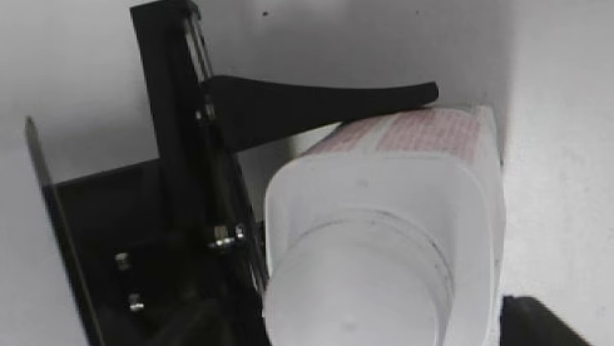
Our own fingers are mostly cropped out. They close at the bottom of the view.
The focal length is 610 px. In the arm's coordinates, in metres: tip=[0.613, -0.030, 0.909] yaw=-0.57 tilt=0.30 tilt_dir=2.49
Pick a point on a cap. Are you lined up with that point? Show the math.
Cap: pixel (356, 305)
Going straight down, the gripper lands at: (369, 329)
Error right in the image ≈ -0.003 m
Error up in the image ≈ 0.004 m
Image right, in the arm's axes = (cos(yaw), sin(yaw)) = (cos(-0.57), sin(-0.57)) = (0.842, -0.540)
Image up, in the arm's axes = (-sin(yaw), cos(yaw)) = (0.540, 0.842)
Move = error right × image right + error up × image up = -0.003 × (0.842, -0.540) + 0.004 × (0.540, 0.842) = (0.000, 0.005) m
Target = tip + move = (0.613, -0.030) + (0.000, 0.005) = (0.613, -0.025) m
Length of the move = √(0.000² + 0.005²) = 0.005 m
Lined up (within 0.02 m)? 0.005 < 0.02, so yes
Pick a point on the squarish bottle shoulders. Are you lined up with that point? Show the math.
Squarish bottle shoulders: pixel (470, 207)
Going straight down, the gripper lands at: (369, 329)
Error right in the image ≈ 0.017 m
Error up in the image ≈ 0.017 m
Image right, in the arm's axes = (cos(yaw), sin(yaw)) = (cos(-0.57), sin(-0.57)) = (0.842, -0.540)
Image up, in the arm's axes = (-sin(yaw), cos(yaw)) = (0.540, 0.842)
Move = error right × image right + error up × image up = 0.017 × (0.842, -0.540) + 0.017 × (0.540, 0.842) = (0.023, 0.005) m
Target = tip + move = (0.613, -0.030) + (0.023, 0.005) = (0.636, -0.025) m
Length of the move = √(0.023² + 0.005²) = 0.024 m
Lined up (within 0.02 m)? 0.024 ≥ 0.02, so no
